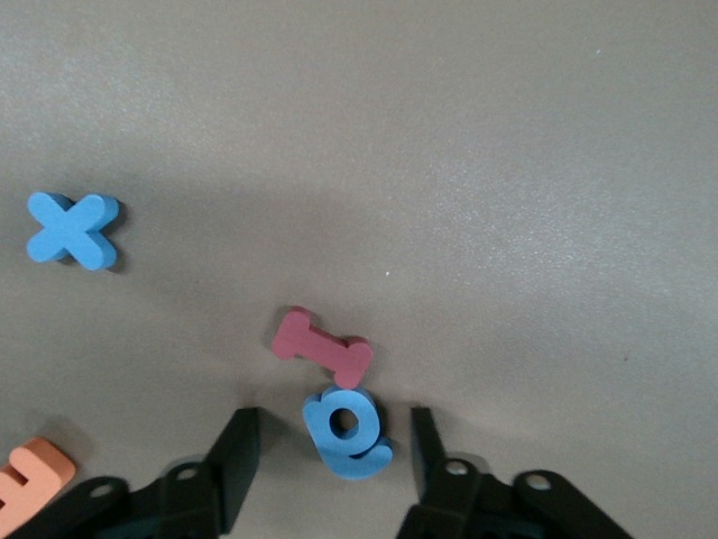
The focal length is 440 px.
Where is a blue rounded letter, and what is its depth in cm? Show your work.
Pixel: (347, 431)
Endpoints: (331, 388), (364, 477)
Size in the image = sqrt((364 - 331)**2 + (477 - 388)**2) = 95 px
Physical size ~ 3.4 cm
Distance from the camera = focal length * physical size / size in the image = 440 * 3.4 / 95 = 15.7 cm
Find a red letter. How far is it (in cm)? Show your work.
Pixel: (323, 347)
Endpoints: (278, 326), (365, 370)
Size in the image = sqrt((365 - 278)**2 + (370 - 326)**2) = 97 px
Physical size ~ 3.2 cm
Distance from the camera = focal length * physical size / size in the image = 440 * 3.2 / 97 = 14.5 cm
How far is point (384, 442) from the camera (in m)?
0.152
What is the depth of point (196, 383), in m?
0.152
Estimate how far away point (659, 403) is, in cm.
15.9
